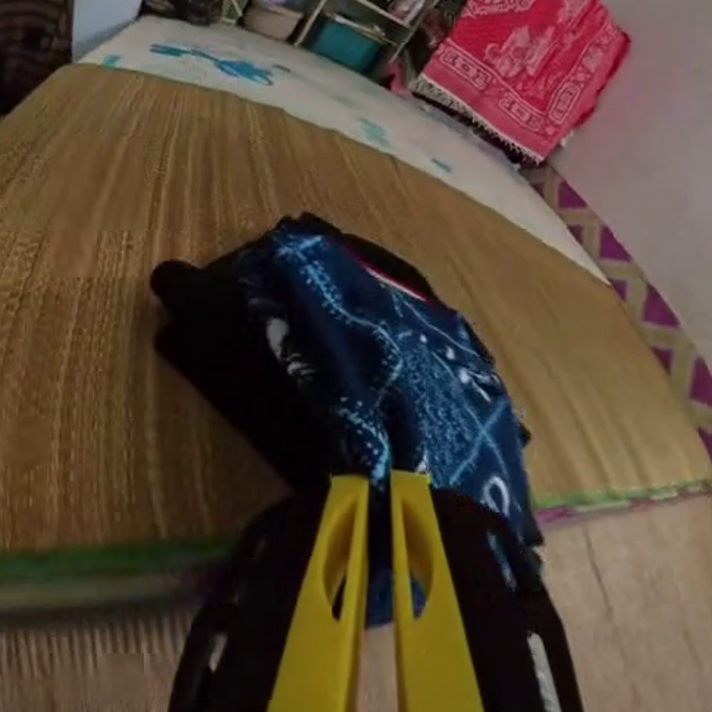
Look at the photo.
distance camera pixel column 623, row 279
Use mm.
The depth is 1879 mm.
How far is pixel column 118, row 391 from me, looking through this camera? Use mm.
The camera is 261 mm from pixel column 118, row 391.
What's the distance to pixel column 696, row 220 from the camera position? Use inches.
Maybe 63.2 in.
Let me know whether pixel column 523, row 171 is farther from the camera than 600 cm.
No.
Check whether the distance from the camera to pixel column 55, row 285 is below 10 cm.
No.
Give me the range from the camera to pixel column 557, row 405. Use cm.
Looks like 59.0 cm.
